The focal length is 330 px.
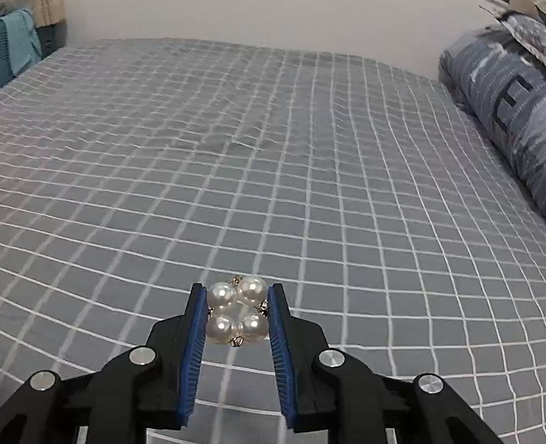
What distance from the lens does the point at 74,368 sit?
225 mm

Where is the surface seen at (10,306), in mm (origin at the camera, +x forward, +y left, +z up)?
(248, 264, -89)

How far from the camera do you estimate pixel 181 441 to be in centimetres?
20.0

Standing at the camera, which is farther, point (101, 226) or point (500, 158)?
point (500, 158)

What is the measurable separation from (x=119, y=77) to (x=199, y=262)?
69.7cm

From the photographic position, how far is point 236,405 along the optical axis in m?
0.229

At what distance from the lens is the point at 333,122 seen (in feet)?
2.305

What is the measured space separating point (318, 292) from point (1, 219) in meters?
0.426

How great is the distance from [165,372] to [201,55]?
1003 millimetres

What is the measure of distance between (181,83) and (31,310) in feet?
2.262

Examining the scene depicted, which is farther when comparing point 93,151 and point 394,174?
point 394,174

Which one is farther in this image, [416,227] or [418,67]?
[418,67]

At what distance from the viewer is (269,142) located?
0.598 metres

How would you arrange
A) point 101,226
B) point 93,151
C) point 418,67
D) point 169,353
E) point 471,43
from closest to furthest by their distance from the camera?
1. point 169,353
2. point 101,226
3. point 93,151
4. point 471,43
5. point 418,67

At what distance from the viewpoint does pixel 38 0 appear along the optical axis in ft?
2.400

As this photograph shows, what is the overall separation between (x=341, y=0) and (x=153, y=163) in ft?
2.708

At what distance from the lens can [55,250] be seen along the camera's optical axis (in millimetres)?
320

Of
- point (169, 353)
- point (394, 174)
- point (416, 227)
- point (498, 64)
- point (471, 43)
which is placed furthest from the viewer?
point (471, 43)

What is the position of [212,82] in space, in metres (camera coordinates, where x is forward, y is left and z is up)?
(0.794, 0.152, 0.365)

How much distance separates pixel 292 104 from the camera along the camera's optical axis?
746 mm

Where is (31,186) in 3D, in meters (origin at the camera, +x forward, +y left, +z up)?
(0.407, 0.373, 0.053)

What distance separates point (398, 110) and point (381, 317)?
64.9 cm

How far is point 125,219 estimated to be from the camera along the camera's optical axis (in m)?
0.385
